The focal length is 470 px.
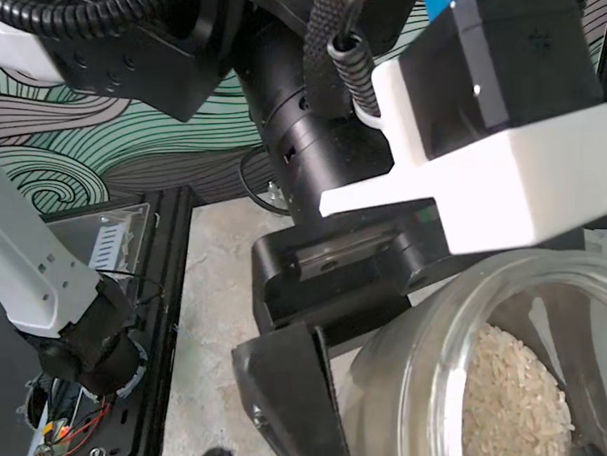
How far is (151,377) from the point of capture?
2.062ft

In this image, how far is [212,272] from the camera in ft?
2.450

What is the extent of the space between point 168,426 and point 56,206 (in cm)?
47.5

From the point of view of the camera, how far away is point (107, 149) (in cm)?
82.9

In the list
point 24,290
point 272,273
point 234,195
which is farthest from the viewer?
point 234,195

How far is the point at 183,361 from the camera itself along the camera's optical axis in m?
0.648

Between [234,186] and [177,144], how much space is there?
0.116 m

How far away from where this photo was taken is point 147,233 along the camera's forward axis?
2.677 feet

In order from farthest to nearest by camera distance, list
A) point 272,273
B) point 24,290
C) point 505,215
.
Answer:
point 24,290
point 272,273
point 505,215

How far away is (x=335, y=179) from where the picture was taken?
16.8cm

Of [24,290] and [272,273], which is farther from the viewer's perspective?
[24,290]

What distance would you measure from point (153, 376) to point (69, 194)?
1.309ft

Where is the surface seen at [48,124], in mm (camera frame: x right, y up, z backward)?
(-372, 149, -795)

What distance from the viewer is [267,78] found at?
0.645 ft

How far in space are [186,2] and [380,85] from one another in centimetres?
11.0

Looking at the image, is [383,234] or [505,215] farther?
[383,234]

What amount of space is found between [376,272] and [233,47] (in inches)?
4.40

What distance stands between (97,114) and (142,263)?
0.223 m

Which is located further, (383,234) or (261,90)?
(261,90)

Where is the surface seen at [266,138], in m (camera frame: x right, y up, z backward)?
(-0.014, 0.035, -0.203)

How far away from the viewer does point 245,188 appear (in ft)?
2.752

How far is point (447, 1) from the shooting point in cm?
9.7

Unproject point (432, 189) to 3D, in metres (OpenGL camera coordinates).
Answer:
(0.030, 0.008, -0.105)
